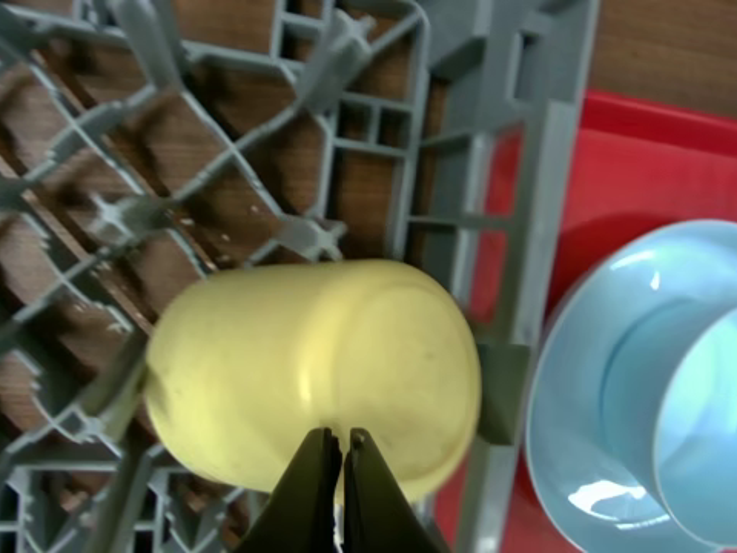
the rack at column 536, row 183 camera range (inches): 5.3
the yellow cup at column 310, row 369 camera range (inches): 4.1
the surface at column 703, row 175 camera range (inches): 10.6
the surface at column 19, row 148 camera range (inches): 7.3
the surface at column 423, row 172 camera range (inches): 8.8
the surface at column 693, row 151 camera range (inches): 10.4
